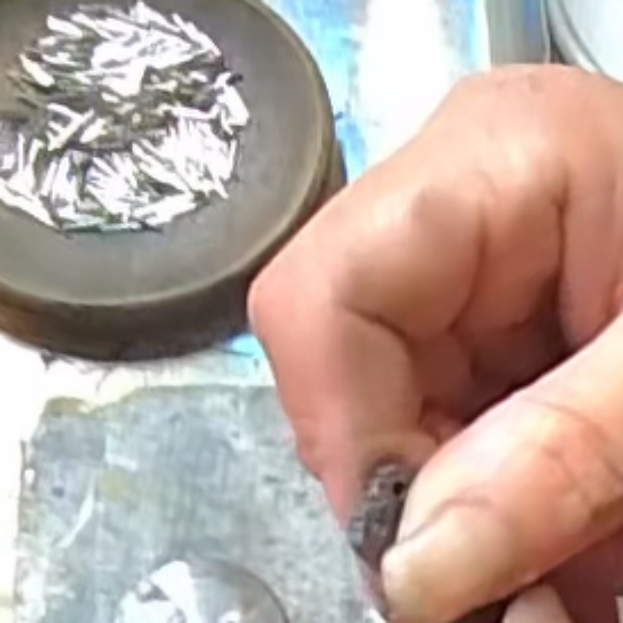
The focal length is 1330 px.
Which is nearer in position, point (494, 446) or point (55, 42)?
point (494, 446)

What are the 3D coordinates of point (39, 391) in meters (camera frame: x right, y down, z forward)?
(-0.069, 0.020, 0.338)

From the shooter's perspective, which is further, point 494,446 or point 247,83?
point 247,83

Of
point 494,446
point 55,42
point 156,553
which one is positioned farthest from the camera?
point 55,42

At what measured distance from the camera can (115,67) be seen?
1.221ft

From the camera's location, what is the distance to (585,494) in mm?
170

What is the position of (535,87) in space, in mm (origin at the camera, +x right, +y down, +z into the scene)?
(31, -31, 183)

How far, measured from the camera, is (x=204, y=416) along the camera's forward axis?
0.963 ft

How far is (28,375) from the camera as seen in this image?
340mm

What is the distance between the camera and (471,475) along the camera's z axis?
0.170 metres

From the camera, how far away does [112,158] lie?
1.183 ft

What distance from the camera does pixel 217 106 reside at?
367 mm

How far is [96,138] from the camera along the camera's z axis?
0.363m

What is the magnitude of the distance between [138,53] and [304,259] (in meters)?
0.214

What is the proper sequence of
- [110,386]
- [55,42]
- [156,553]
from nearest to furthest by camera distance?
1. [156,553]
2. [110,386]
3. [55,42]

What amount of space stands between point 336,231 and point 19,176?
0.652 feet

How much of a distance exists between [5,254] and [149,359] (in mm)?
46

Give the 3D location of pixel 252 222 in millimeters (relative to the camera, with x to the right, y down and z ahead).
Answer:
(-16, -23, 347)

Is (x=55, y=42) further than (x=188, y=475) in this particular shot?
Yes

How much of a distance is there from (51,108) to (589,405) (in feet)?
0.767

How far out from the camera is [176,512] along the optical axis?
28.6 centimetres

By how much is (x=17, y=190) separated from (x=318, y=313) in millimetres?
200
